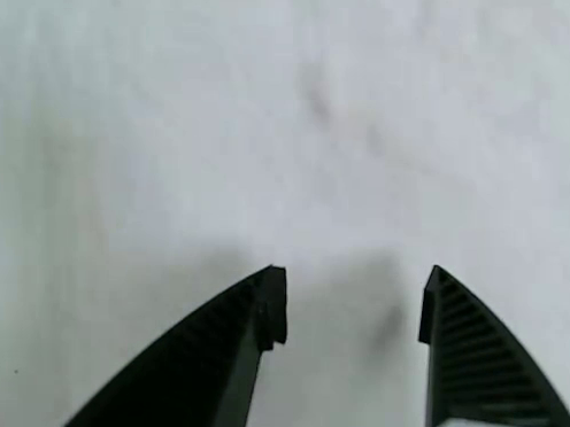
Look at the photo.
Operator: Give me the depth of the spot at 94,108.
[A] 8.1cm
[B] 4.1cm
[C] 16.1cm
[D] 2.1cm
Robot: C
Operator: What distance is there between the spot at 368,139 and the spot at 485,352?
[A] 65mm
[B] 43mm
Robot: A
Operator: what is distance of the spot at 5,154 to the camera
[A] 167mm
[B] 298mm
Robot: A
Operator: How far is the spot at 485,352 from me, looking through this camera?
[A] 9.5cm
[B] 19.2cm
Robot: A
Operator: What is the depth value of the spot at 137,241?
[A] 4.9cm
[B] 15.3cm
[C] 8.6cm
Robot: B
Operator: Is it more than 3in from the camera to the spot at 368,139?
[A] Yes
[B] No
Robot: A
